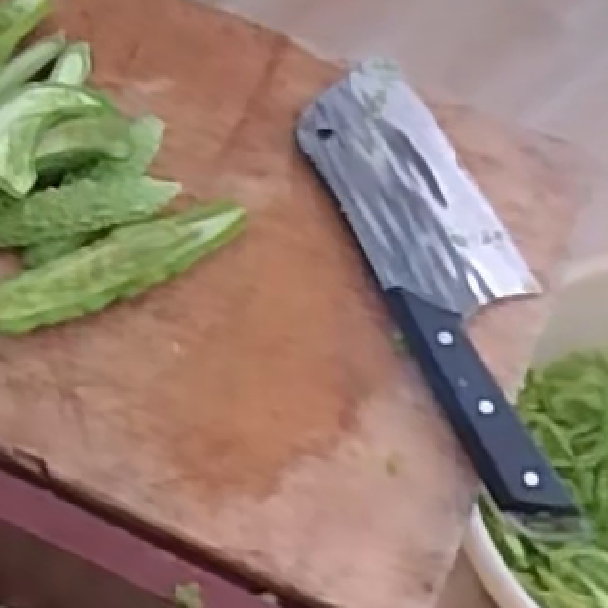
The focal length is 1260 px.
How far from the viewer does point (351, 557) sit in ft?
1.927

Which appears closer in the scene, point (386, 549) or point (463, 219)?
point (386, 549)

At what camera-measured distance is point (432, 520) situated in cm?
60.1

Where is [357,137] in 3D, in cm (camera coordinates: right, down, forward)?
(2.9, -9.1, 68.1)

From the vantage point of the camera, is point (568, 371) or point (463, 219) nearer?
point (463, 219)

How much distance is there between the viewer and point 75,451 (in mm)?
603

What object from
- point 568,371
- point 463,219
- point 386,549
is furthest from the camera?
point 568,371

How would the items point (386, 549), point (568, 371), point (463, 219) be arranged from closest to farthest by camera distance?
point (386, 549), point (463, 219), point (568, 371)

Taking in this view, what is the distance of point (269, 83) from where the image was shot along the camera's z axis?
2.321 feet

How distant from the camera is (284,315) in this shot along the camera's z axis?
64.8 centimetres

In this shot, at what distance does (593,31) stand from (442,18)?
0.425 ft

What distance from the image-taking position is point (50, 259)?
632mm

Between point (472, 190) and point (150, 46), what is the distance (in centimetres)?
19.9

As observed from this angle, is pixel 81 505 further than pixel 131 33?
No

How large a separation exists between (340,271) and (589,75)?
47.2cm

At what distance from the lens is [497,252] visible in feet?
2.179

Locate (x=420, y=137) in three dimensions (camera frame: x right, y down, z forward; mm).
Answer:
(65, -92, 694)

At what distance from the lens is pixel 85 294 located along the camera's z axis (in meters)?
0.626

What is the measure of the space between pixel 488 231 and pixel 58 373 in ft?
0.770

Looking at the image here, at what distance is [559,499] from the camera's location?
1.922 ft

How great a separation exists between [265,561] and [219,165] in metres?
0.217

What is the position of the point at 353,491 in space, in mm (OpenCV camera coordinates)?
(23, 88, 605)

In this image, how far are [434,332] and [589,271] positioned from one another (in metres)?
0.232
